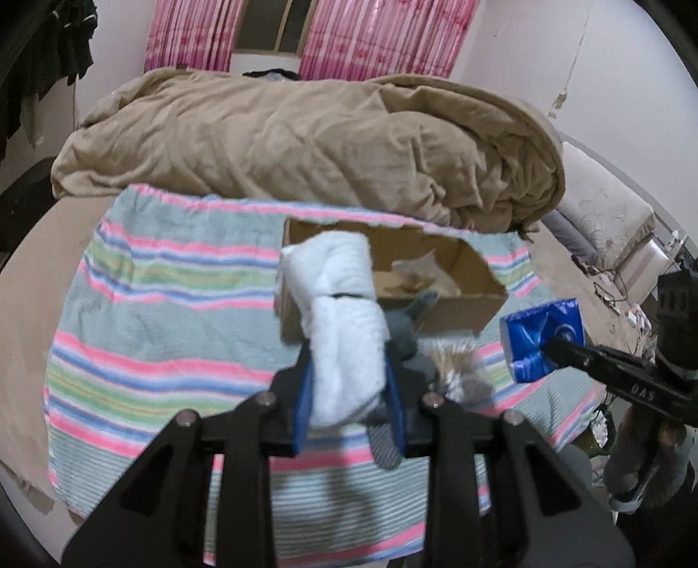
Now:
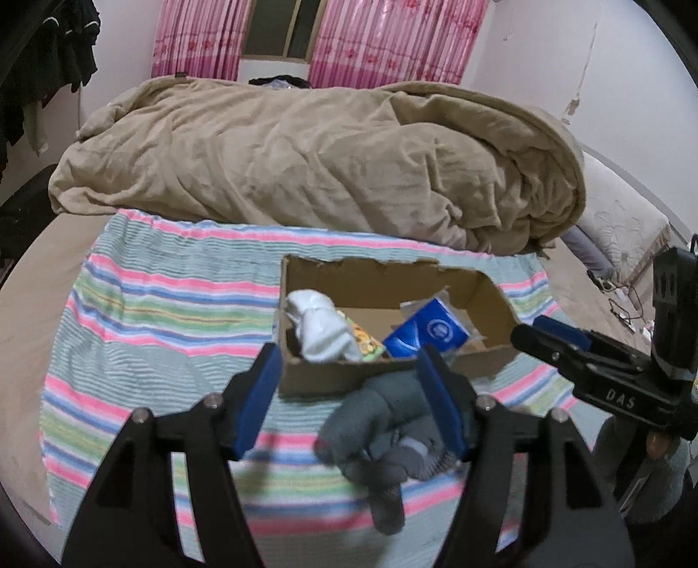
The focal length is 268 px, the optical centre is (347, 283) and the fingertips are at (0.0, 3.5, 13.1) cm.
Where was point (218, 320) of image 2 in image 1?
[224, 280]
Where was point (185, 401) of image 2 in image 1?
[194, 351]
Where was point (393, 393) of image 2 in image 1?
[391, 324]
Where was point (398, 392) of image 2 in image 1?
[394, 323]
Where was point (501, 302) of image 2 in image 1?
[481, 264]
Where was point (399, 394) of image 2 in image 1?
[395, 325]
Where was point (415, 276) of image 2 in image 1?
[402, 240]
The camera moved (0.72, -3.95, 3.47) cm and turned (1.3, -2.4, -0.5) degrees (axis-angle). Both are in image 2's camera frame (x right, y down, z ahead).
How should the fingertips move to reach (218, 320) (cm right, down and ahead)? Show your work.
Same point in image 1: (224, 280)
Lens distortion: too large to triangulate
Depth by eye ≈ 27.2 cm
Right of the camera ≈ -14.3 cm
Down from the camera ≈ 4.2 cm
Offset = (right, down, depth) - fingertips = (-14.3, 4.2, 27.2) - (0.0, 3.5, 13.1) = (-14.3, 0.7, 14.1) cm
Between the fingers? no
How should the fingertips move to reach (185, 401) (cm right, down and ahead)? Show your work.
Same point in image 1: (194, 351)
Lens distortion: too large to triangulate
Depth by eye ≈ 17.8 cm
Right of the camera ≈ -13.6 cm
Down from the camera ≈ 9.9 cm
Offset = (right, down, depth) - fingertips = (-13.6, 9.9, 17.8) - (0.0, 3.5, 13.1) = (-13.6, 6.4, 4.7) cm
Between the fingers? no
